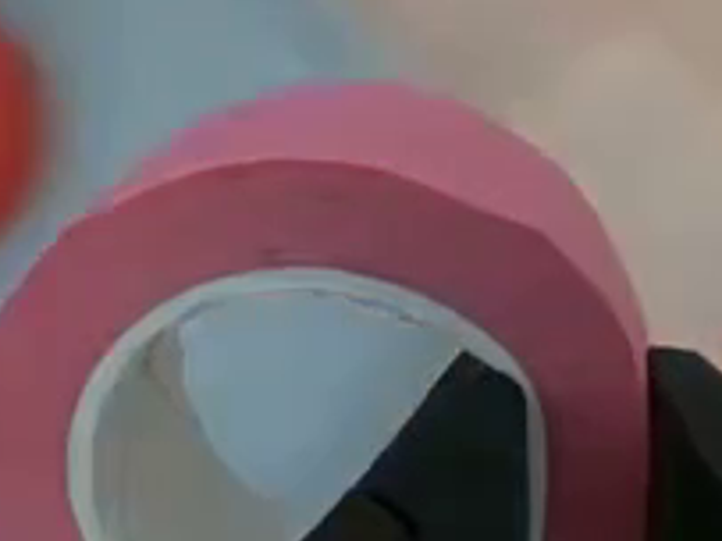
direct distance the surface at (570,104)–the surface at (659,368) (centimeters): 15
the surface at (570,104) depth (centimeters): 24
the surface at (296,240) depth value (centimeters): 10
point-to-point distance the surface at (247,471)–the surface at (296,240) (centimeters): 15
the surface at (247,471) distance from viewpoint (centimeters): 24
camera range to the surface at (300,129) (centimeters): 10
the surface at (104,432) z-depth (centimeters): 11
